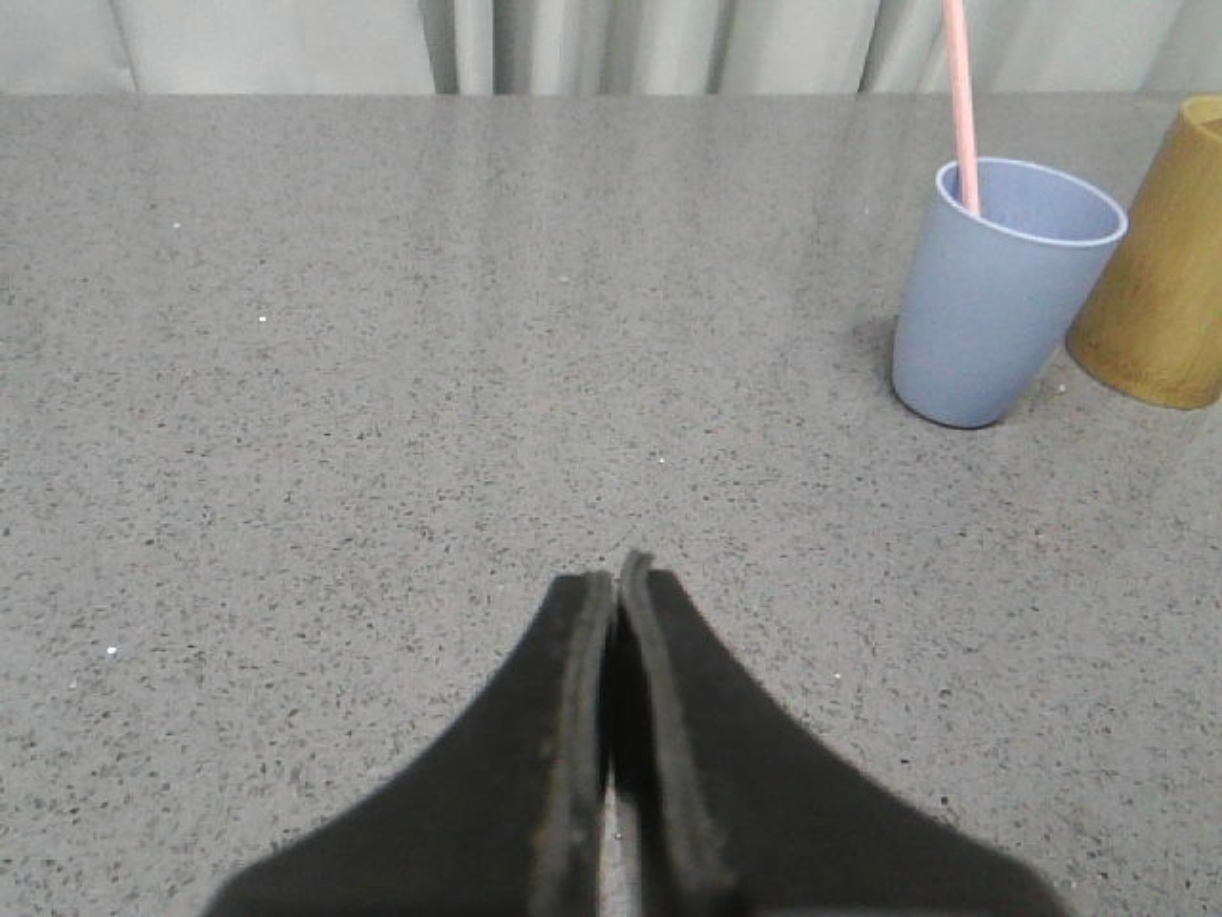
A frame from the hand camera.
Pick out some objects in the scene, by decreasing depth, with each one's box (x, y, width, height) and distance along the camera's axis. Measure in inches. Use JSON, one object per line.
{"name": "brown cup", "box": [1067, 96, 155, 313], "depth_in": 17.9}
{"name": "pink straw", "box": [943, 0, 38, 216], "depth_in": 15.8}
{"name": "light blue cup", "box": [892, 159, 236, 269], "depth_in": 15.1}

